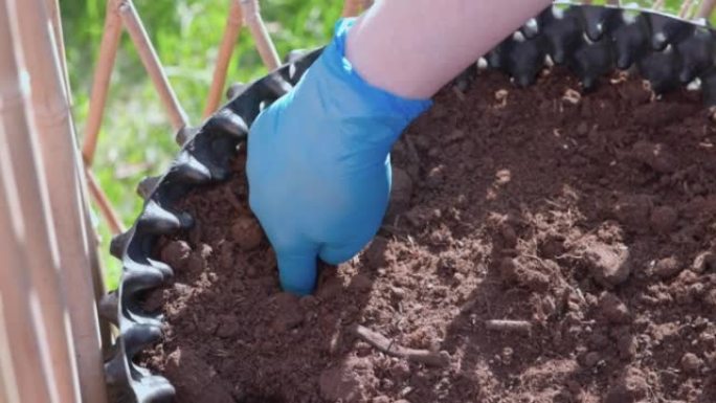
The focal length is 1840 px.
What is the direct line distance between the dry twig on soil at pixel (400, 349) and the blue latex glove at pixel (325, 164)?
I get 12.7 cm.
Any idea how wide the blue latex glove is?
Around 9.3 cm across.
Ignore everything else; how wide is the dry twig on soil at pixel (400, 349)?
I'd estimate 0.7 cm.
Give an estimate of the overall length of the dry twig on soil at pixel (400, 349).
Around 6.5 cm, longest side.
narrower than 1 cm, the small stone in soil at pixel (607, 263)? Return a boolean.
False
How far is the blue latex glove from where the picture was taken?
116.1 cm from the camera.
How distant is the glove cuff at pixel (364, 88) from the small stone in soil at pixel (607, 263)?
About 20.7 cm, straight-line.
